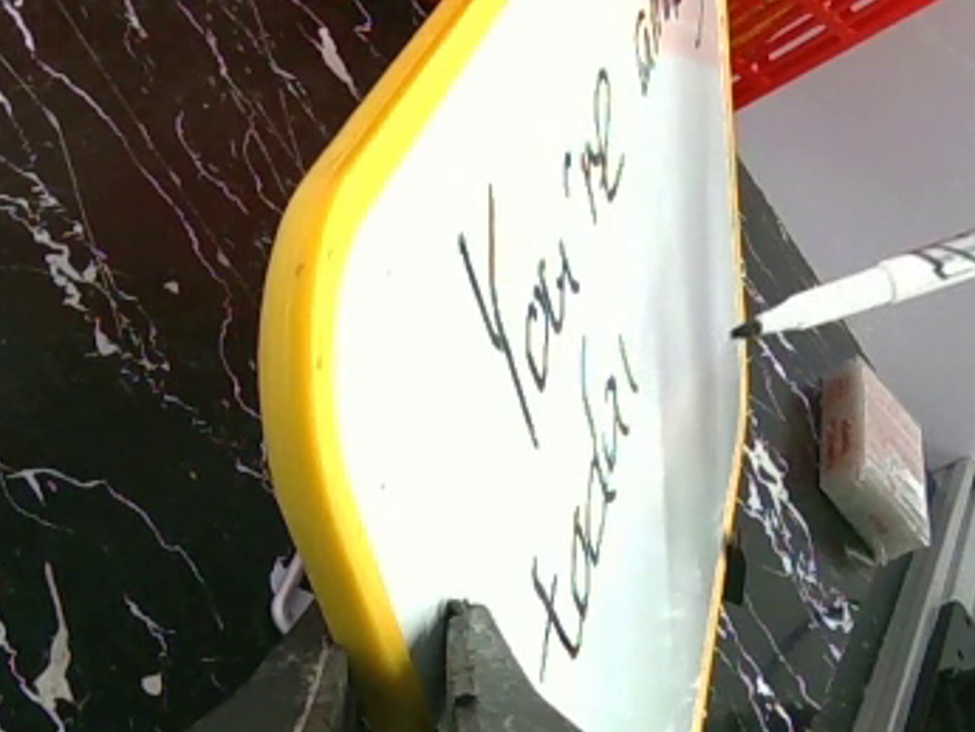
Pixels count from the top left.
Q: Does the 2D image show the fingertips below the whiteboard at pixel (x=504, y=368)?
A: yes
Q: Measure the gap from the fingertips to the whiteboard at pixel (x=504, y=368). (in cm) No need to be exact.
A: 4 cm
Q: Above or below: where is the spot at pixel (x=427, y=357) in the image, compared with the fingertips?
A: above
